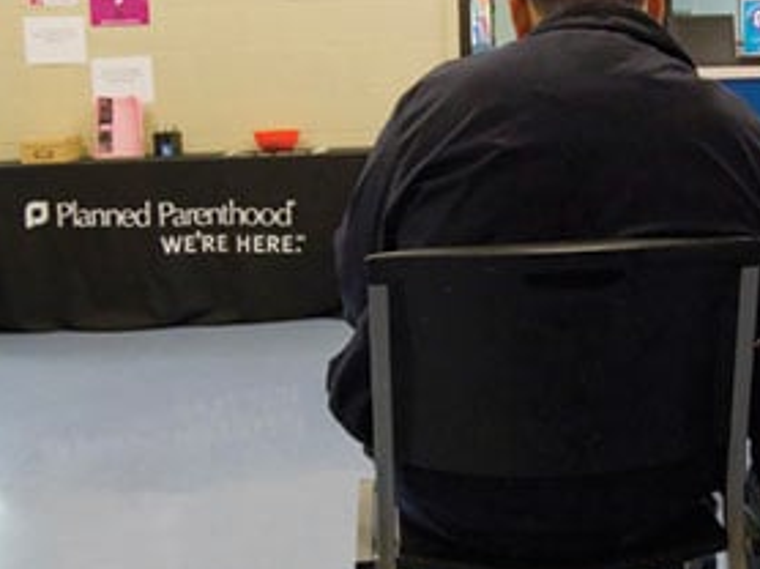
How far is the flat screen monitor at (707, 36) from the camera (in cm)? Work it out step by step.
Opposite edges: (669, 27), (736, 27)
True size ~ 35.1 cm
Apparent size = 736 - 669 = 67 px
Focal length ~ 1100 px
Distance from the camera = focal length * true size / apparent size = 1100 * 35.1 / 67 = 576.3 cm
